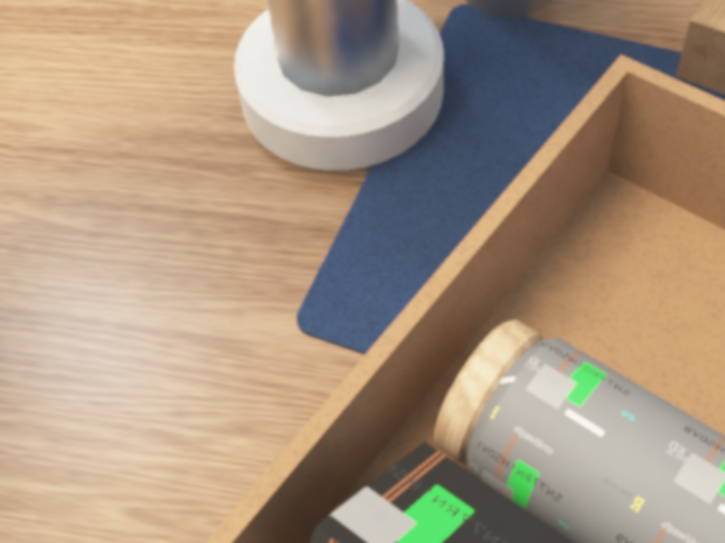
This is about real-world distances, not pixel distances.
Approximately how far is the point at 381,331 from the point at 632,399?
0.136 m

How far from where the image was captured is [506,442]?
1.349 feet

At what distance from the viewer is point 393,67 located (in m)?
0.554

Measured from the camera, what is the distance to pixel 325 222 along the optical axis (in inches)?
21.61

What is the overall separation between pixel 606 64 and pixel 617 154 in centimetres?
8.1

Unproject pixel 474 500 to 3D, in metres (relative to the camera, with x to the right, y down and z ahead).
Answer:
(0.039, 0.081, 0.389)

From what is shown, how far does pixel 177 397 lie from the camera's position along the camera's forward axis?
0.498 m

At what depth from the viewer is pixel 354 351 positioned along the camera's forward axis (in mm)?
507

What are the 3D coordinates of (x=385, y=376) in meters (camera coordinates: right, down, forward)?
(0.009, 0.041, 0.426)

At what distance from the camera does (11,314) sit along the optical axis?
528 mm

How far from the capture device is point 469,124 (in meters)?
0.576

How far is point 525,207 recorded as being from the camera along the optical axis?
1.528ft
